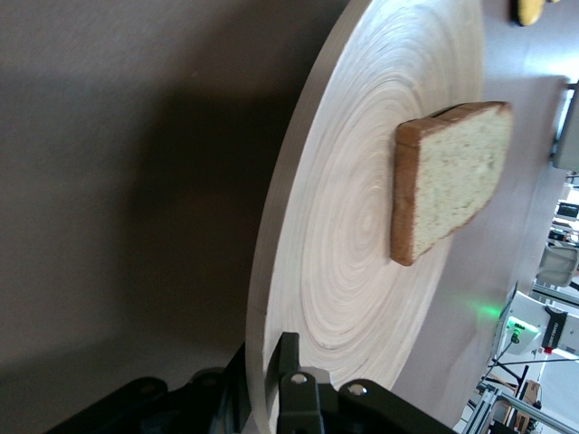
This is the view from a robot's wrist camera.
Find the distance between pixel (183, 58) and the camera. 5.4 in
Could you figure out which of pixel (186, 307) and the slice at (448, 176) is farther away? the slice at (448, 176)
In terms of distance from the camera, does pixel (188, 405) exceed pixel (174, 350)? (yes/no) no
In this photo, does pixel (383, 51) lie less than 20 in from the point the shot was taken from? (yes/no) yes
